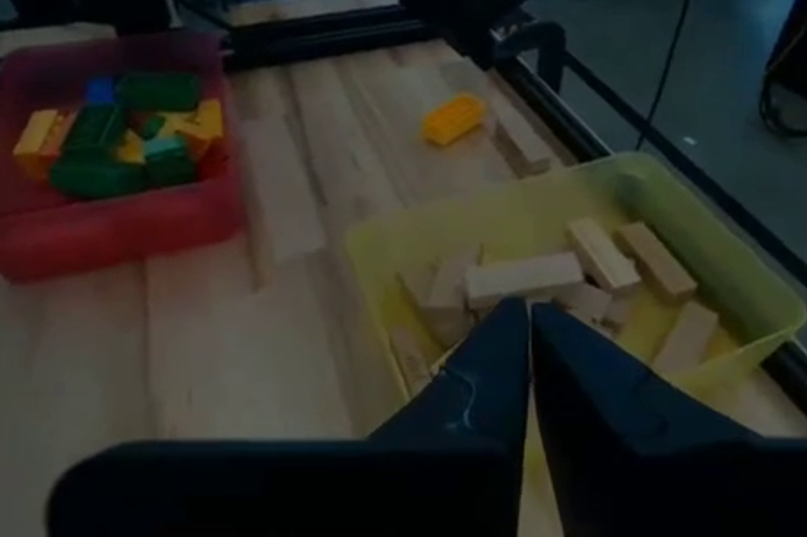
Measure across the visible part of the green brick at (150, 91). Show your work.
Physical size ≈ 7.0 cm
Edge pixels: (116, 91), (199, 91)
Size in pixels = 199 - 116 = 83 px
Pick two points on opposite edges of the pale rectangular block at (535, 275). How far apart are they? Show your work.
Physical size ≈ 7.5 cm
Edge pixels: (467, 290), (579, 267)
Size in pixels = sqrt((579 - 467)^2 + (290 - 267)^2) = 114 px
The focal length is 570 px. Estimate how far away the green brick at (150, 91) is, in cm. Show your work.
Distance from the camera = focal length * physical size / size in pixels = 570 * 7.0 / 83 = 48.1 cm
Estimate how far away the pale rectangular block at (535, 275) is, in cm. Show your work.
Distance from the camera = focal length * physical size / size in pixels = 570 * 7.5 / 114 = 37.5 cm
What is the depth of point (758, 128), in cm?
218.6
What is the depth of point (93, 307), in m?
0.41
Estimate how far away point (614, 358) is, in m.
0.08
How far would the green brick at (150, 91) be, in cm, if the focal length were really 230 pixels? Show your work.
Distance from the camera = focal length * physical size / size in pixels = 230 * 7.0 / 83 = 19.4 cm
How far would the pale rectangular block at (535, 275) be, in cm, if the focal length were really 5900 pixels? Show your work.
Distance from the camera = focal length * physical size / size in pixels = 5900 * 7.5 / 114 = 388.2 cm
